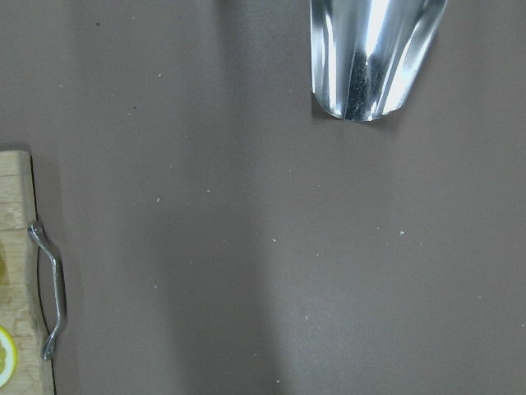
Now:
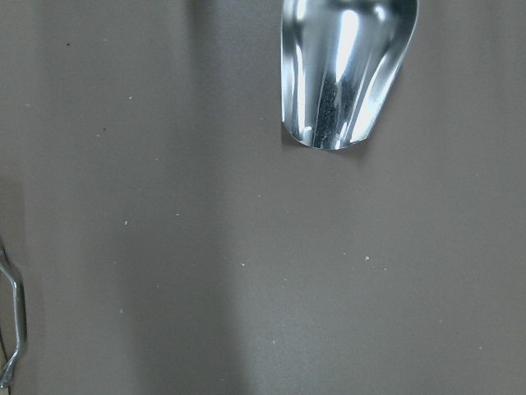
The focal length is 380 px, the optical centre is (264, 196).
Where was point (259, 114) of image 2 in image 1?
[288, 88]
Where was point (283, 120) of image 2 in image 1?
[314, 91]
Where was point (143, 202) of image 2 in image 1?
[174, 179]
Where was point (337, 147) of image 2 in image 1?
[370, 118]
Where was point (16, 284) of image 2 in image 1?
[55, 260]
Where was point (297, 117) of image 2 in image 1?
[327, 89]
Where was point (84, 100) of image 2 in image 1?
[114, 79]
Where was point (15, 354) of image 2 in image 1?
[56, 328]
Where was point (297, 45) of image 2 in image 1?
[326, 15]
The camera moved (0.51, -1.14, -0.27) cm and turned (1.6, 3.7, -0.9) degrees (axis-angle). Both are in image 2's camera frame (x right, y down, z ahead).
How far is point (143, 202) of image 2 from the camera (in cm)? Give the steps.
In image 1: (174, 179)
Lens distortion: small
Without the rotation = (174, 179) rotated by (-1.6, -3.7, 0.9) degrees = (148, 188)
Disparity in y = 188 − 202 = -14 px
Pixels from centre = 188 − 196 = -8 px
Depth = (focal length × move down − pixels from centre × move ahead) ÷ disparity = (380 × (-1.14) − (-8) × (-0.27)) ÷ (-14) = (-433.2 − 2.16) ÷ (-14) = -435.36 ÷ (-14) = 31.1 cm
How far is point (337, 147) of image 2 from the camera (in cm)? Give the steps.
In image 1: (370, 118)
Lens distortion: small
Without the rotation = (370, 118) rotated by (-1.6, -3.7, 0.9) degrees = (345, 132)
Disparity in y = 132 − 147 = -15 px
Pixels from centre = 132 − 196 = -64 px
Depth = (focal length × move down − pixels from centre × move ahead) ÷ disparity = (380 × (-1.14) − (-64) × (-0.27)) ÷ (-15) = (-433.2 − 17.28) ÷ (-15) = -450.48 ÷ (-15) = 30.0 cm
